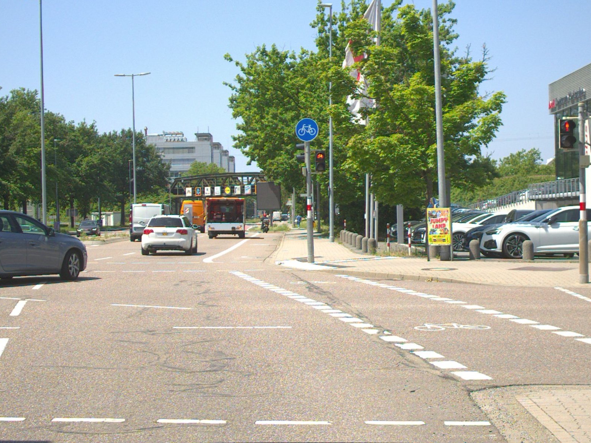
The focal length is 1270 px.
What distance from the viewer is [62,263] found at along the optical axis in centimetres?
2513

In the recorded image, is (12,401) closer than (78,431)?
No

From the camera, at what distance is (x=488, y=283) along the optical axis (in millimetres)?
23900

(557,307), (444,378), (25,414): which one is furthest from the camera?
(557,307)

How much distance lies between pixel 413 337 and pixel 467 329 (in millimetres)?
981

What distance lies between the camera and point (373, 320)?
15.7m

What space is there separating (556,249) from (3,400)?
24498mm

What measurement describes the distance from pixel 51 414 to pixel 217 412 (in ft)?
3.86

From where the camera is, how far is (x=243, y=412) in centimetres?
908

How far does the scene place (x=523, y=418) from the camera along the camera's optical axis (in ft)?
29.1

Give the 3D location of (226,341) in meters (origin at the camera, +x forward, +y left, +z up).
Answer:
(13.66, 0.74, -1.28)

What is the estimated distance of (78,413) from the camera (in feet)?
29.8

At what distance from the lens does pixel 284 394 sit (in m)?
9.83

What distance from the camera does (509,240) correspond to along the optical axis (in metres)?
32.4

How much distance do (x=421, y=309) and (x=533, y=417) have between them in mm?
8424

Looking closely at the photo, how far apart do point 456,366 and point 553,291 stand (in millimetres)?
10068

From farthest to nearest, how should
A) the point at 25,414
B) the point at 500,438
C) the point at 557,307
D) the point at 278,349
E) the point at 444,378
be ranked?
the point at 557,307 → the point at 278,349 → the point at 444,378 → the point at 25,414 → the point at 500,438

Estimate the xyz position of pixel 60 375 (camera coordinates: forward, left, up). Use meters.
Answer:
(11.06, 2.05, -1.33)

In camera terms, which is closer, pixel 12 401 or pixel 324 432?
pixel 324 432

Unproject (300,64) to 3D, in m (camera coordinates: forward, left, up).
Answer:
(65.75, -0.27, 8.12)

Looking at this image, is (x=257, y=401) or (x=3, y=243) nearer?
(x=257, y=401)

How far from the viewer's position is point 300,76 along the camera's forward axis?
212ft

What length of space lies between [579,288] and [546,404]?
13.2 metres
